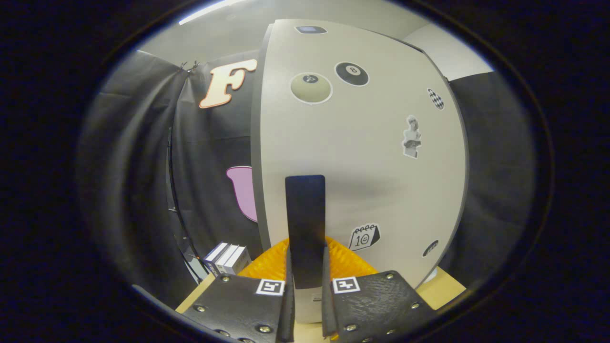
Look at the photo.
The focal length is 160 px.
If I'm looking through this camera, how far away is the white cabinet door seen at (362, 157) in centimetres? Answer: 15.6 cm
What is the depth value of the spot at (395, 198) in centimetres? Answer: 17.0 cm
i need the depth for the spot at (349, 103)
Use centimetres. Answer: 14.7 cm
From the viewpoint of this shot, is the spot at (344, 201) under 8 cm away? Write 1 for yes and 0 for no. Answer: 0
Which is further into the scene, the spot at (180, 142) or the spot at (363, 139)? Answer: The spot at (180, 142)
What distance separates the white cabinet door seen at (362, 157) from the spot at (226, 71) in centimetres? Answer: 86.1 cm
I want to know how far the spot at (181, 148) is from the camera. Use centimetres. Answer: 54.8 cm
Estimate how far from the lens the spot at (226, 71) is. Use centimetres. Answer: 53.4 cm
